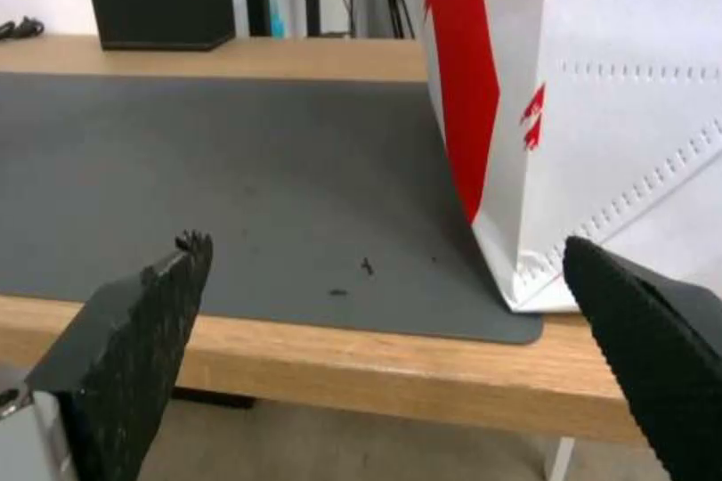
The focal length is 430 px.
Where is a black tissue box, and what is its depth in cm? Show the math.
Position in the image: (162, 5)
Opposite edges: (94, 10), (232, 6)
Apparent size = √((232 − 94)² + (10 − 6)²) = 138 px
True size ≈ 23.0 cm
Distance from the camera = focal length × true size / apparent size = 430 × 23.0 / 138 = 71.7 cm
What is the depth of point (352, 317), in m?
0.237
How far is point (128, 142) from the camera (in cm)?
43.0
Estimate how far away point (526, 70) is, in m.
0.204
